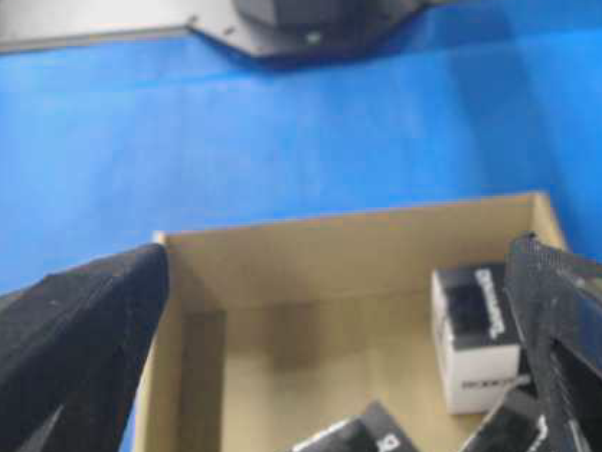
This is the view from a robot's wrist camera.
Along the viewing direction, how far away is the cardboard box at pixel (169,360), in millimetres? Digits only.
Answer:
496
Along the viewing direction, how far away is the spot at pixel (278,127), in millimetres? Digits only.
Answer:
693
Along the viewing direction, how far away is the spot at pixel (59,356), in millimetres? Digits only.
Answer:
109
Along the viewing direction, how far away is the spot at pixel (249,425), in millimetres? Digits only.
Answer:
504
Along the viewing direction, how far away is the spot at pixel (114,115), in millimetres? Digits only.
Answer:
722
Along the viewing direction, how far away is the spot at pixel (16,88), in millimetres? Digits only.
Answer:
762
